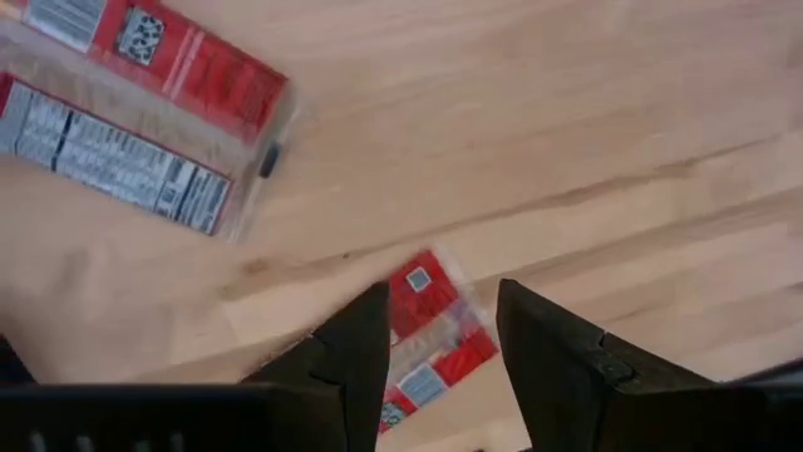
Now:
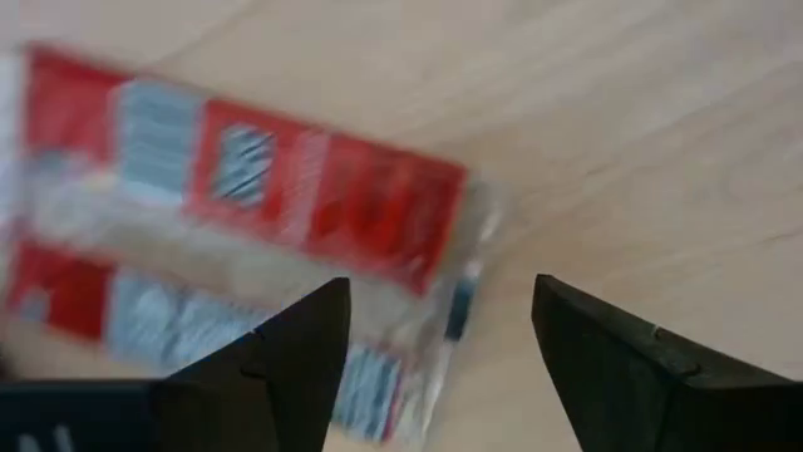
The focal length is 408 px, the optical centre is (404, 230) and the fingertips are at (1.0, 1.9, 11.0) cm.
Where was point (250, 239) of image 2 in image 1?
[139, 86]
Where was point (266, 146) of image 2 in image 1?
[161, 28]
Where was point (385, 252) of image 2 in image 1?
[231, 116]
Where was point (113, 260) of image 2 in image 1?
[11, 74]
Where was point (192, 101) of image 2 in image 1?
out of view
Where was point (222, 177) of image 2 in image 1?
[124, 40]
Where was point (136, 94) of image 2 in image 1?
out of view
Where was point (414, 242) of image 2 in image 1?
[250, 114]
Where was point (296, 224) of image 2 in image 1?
[175, 85]
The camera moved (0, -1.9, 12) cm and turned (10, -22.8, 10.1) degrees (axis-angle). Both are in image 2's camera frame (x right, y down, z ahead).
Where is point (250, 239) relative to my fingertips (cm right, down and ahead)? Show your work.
Match in image 1: (139, 86)
Lens distortion: small
With the camera's turn undone = (139, 86) rotated by (-10, 22.8, -10.1) degrees = (324, 205)
Parallax in x = 324 - 250 = 74 px
Pixels from centre = 324 - 404 = -80 px
Depth = (focal length * move right - pixels from centre * move ahead) / parallax = (408 * 0 - (-80) * 12) / 74 = (0 - (-960)) / 74 = 960 / 74 = 13.0 cm
Right of the camera = (x - centre x) * depth / focal length = (250 - 404) * 13.0 / 408 = -4.9 cm
Down from the camera = (y - centre y) * depth / focal length = (239 - 230) * 13.0 / 408 = 0.3 cm
Offset = (right, down, depth) - fingertips = (-4.9, 0.3, 13.0) - (1.0, 1.9, 11.0) = (-5.9, -1.6, 2.0) cm
Between the fingers? no
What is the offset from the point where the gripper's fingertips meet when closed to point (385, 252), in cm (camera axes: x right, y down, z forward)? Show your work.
Match in image 1: (231, 116)
Lens distortion: small
With the camera's turn undone = (231, 116) rotated by (-10, 22.8, -10.1) degrees = (395, 212)
Parallax in y = 212 - 252 = -40 px
Pixels from centre = 212 - 230 = -18 px
Depth = (focal length * move down - pixels from centre * move ahead) / parallax = (408 * (-1.9) - (-18) * 12) / (-40) = (-775.2 - (-216)) / (-40) = -559.2 / (-40) = 14.0 cm
Right of the camera = (x - centre x) * depth / focal length = (385 - 404) * 14.0 / 408 = -0.7 cm
Down from the camera = (y - centre y) * depth / focal length = (252 - 230) * 14.0 / 408 = 0.8 cm
Offset = (right, down, depth) - fingertips = (-0.7, 0.8, 14.0) - (1.0, 1.9, 11.0) = (-1.7, -1.1, 3.0) cm
Between the fingers? no
